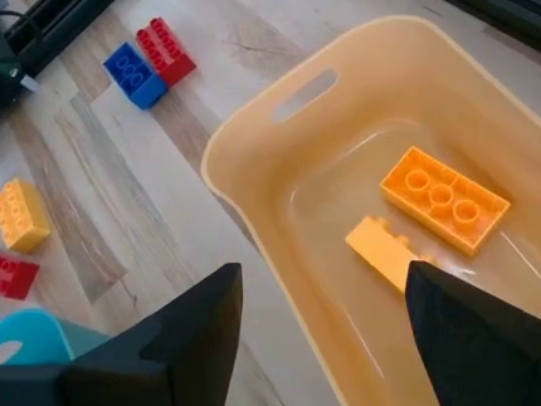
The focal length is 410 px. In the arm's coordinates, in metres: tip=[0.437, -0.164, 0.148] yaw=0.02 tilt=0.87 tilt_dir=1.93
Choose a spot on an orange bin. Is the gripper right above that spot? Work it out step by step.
Orange bin: pixel (258, 147)
Spot straight below the gripper: (400, 344)
Gap right in the image ≈ -0.063 m
Gap up in the image ≈ 0.109 m
Image right, in the arm's axes = (cos(yaw), sin(yaw)) = (cos(0.02), sin(0.02)) = (1.000, 0.020)
Image up, in the arm's axes = (-sin(yaw), cos(yaw)) = (-0.020, 1.000)
Move = gap right * image right + gap up * image up = -0.063 * (1.000, 0.020) + 0.109 * (-0.020, 1.000) = (-0.065, 0.108) m
Target = tip + move = (0.437, -0.164) + (-0.065, 0.108) = (0.372, -0.056) m
Length of the move = sqrt((-0.065)^2 + 0.108^2) = 0.126 m
Lined up (within 0.02 m)? 0.126 >= 0.02, so no
